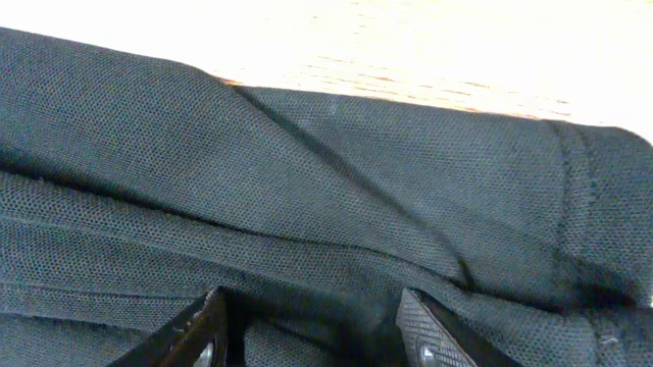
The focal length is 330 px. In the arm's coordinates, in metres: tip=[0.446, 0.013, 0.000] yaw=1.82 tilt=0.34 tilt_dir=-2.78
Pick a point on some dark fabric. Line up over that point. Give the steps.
Dark fabric: pixel (318, 200)
Going straight down, the gripper lands at: (322, 303)
Offset right in the image: about -0.002 m
Offset up in the image: about 0.029 m
Image right, in the arm's axes = (cos(yaw), sin(yaw)) = (cos(1.82), sin(1.82)) = (-0.247, 0.969)
Image up, in the arm's axes = (-sin(yaw), cos(yaw)) = (-0.969, -0.247)
Move = offset right * image right + offset up * image up = -0.002 * (-0.247, 0.969) + 0.029 * (-0.969, -0.247) = (-0.028, -0.009) m
Goal = tip + move = (0.446, 0.013) + (-0.028, -0.009) = (0.418, 0.004) m
Length of the move = sqrt((-0.028)^2 + (-0.009)^2) = 0.029 m
Lined up before the move (within 0.02 m)? 0.029 >= 0.02, so no
